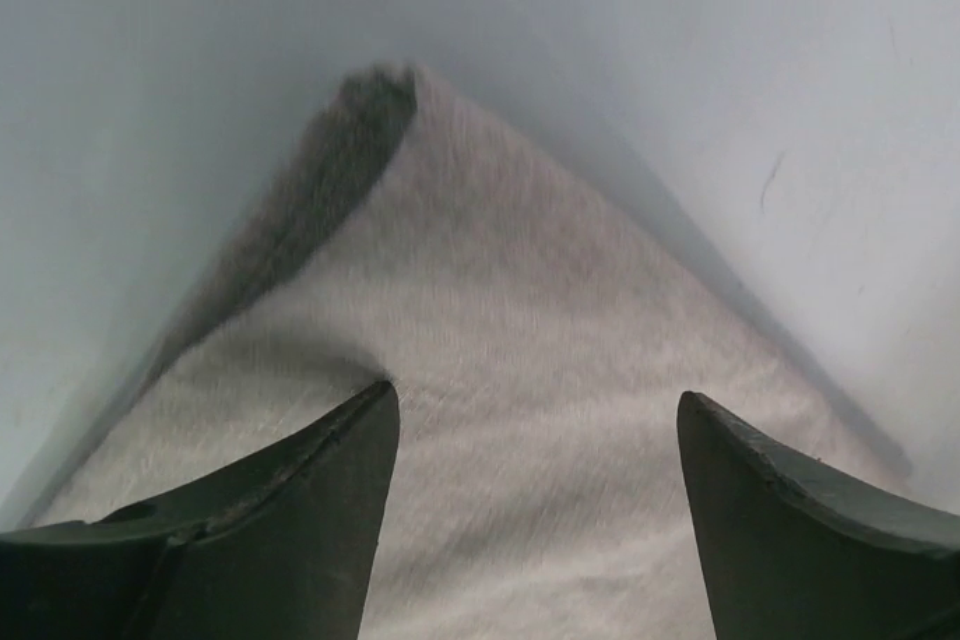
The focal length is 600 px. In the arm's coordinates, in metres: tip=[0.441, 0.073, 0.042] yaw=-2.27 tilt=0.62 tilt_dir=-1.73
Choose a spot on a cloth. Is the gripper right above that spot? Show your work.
Cloth: pixel (506, 415)
Spot straight below the gripper: (490, 356)
Offset right in the picture ≈ 0.004 m
Offset up in the picture ≈ -0.024 m
Picture right, in the arm's axes = (cos(yaw), sin(yaw)) = (cos(-2.27), sin(-2.27)) = (-0.644, -0.765)
Picture up, in the arm's axes = (-sin(yaw), cos(yaw)) = (0.765, -0.644)
Move = offset right * picture right + offset up * picture up = 0.004 * (-0.644, -0.765) + (-0.024) * (0.765, -0.644) = (-0.021, 0.012) m
Goal = tip + move = (0.441, 0.073) + (-0.021, 0.012) = (0.420, 0.085) m
Distance to move = sqrt((-0.021)^2 + 0.012^2) = 0.024 m
Lined up (within 0.02 m)? 0.024 >= 0.02, so no
